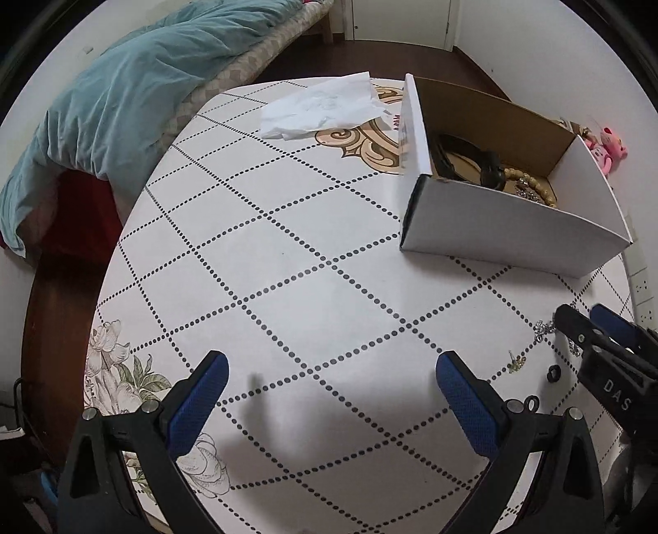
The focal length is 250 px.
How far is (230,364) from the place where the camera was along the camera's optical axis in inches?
5.56

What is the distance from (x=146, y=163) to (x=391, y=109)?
28.7 centimetres

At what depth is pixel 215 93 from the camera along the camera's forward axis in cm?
32.1

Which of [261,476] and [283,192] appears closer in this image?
[261,476]

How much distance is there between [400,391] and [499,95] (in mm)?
1714

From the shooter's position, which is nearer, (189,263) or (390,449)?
(390,449)

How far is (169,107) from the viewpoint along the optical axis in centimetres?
22.9

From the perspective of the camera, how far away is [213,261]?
0.168 meters

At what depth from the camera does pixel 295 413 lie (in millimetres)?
129

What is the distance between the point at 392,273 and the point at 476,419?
0.103m

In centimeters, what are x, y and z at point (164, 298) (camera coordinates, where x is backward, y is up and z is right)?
(-16.1, -1.4, -12.5)

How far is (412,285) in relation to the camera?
0.152 meters

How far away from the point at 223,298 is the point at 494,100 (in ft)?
0.845

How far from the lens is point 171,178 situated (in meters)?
0.210

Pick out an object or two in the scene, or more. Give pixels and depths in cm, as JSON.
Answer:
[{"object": "small earring", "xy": [516, 364], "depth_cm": 12.6}, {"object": "white table", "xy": [288, 247], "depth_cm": 16.8}]

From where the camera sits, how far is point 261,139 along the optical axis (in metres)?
0.215

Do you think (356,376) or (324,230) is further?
(324,230)

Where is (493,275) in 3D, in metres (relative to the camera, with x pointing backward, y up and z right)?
(-0.150, 0.002, 0.114)
